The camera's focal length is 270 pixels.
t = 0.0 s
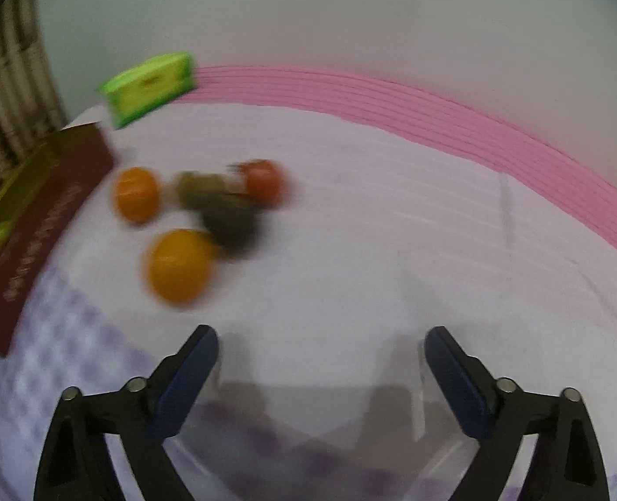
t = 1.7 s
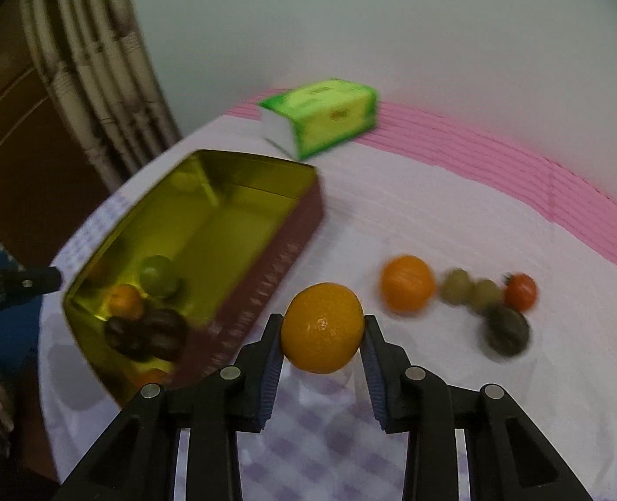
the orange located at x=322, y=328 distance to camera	4.0 inches
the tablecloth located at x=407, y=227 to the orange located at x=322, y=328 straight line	6.5 inches
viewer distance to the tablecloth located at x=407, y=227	9.2 inches
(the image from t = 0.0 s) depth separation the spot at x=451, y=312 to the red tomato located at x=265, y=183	1.2 inches
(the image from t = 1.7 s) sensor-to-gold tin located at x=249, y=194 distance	11.5 inches
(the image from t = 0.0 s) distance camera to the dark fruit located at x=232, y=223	5.4 inches
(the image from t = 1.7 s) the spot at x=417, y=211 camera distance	9.6 inches
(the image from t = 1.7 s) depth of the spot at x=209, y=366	6.2 inches
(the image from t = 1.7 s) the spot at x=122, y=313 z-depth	7.6 inches
